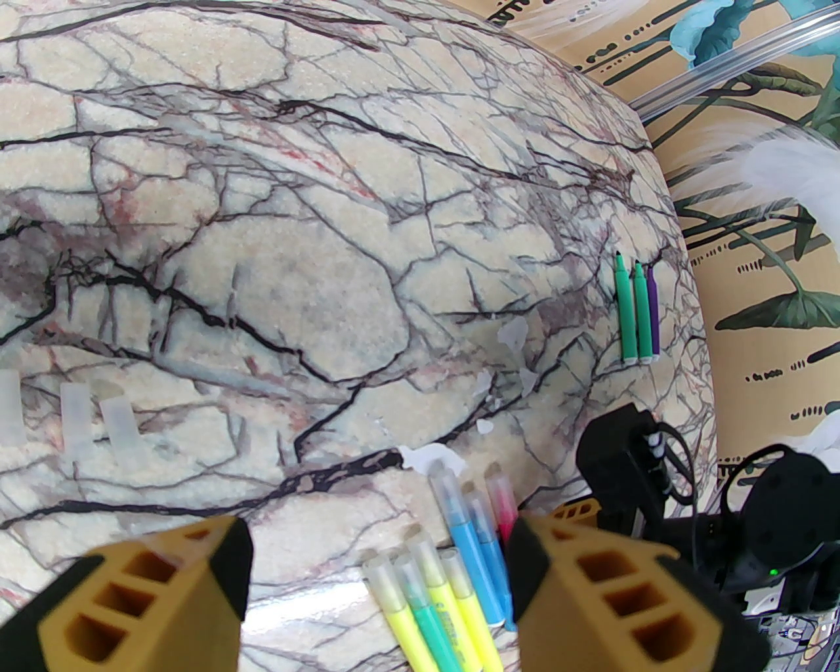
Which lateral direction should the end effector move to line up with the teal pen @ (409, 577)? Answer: Right.
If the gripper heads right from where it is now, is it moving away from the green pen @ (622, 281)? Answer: No.
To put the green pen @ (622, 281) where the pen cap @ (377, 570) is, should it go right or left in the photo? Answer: Left.
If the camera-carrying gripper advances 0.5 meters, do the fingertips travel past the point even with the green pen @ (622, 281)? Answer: Yes.
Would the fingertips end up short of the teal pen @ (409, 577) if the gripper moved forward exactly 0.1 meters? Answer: No.
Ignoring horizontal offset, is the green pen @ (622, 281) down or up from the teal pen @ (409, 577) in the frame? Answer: Up.
